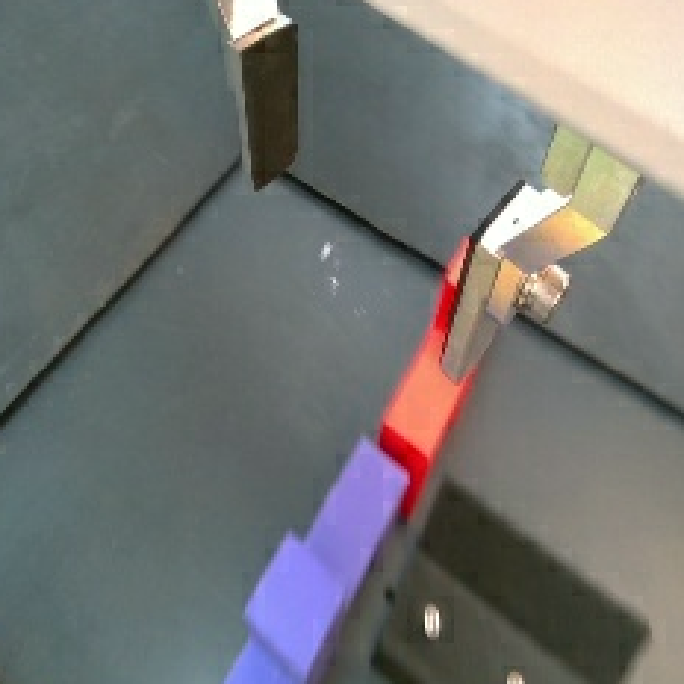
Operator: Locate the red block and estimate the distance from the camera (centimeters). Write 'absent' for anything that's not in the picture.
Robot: (423, 408), 26 cm
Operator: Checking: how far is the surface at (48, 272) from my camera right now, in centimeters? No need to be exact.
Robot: 33 cm from the camera.
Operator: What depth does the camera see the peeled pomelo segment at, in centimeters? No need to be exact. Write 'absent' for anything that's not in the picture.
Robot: absent
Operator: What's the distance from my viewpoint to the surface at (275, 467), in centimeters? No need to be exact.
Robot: Approximately 31 cm.
